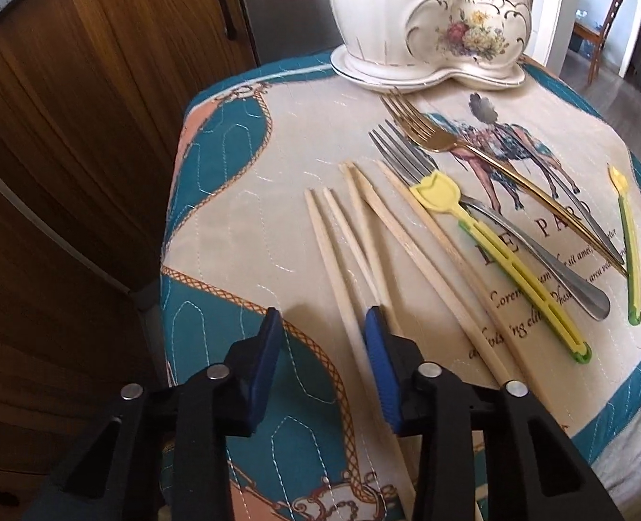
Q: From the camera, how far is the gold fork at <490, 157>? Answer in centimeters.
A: 17 centimeters
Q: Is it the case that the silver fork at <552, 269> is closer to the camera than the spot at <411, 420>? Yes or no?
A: no
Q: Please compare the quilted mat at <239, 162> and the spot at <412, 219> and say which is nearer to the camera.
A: the spot at <412, 219>
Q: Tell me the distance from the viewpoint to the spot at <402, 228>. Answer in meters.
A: 0.15 meters
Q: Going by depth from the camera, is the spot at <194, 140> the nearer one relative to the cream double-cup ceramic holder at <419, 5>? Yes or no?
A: no
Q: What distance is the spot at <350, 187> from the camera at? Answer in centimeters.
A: 16 centimeters
